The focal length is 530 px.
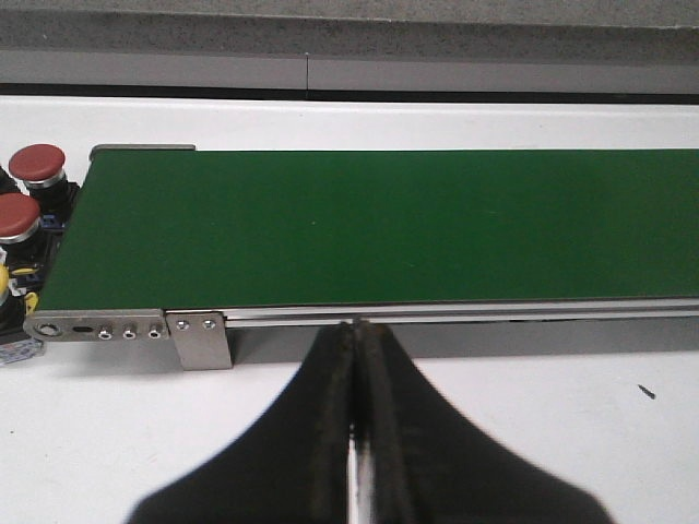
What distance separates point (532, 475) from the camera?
6.4 cm

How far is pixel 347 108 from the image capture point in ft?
1.919

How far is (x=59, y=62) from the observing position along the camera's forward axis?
54.4cm

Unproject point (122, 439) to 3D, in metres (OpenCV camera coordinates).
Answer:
(-0.143, 0.126, 0.338)

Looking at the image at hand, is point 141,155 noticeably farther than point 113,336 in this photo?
Yes

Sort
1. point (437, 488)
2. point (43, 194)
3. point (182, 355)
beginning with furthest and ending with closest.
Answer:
point (43, 194), point (182, 355), point (437, 488)

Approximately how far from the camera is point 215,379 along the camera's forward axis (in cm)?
36.9

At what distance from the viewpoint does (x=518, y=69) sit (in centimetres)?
58.1

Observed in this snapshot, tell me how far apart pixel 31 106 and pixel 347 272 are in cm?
41.4

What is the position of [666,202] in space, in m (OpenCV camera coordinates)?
(0.239, -0.027, 0.409)

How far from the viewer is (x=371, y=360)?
0.325 feet

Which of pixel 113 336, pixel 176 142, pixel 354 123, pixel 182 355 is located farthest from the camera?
pixel 354 123

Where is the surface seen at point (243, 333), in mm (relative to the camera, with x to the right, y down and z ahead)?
(-79, 70, 393)

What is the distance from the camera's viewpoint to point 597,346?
404 millimetres

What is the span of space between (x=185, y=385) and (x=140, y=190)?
0.142 m

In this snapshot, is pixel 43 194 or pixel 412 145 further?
pixel 412 145

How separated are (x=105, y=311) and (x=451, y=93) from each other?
0.439 metres

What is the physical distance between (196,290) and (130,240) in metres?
0.063

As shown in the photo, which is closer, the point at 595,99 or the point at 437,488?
the point at 437,488

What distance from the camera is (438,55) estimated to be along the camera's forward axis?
557 millimetres

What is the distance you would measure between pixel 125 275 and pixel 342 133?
28.8 centimetres

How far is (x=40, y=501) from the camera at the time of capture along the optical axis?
1.024 feet

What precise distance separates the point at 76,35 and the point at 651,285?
0.536 m
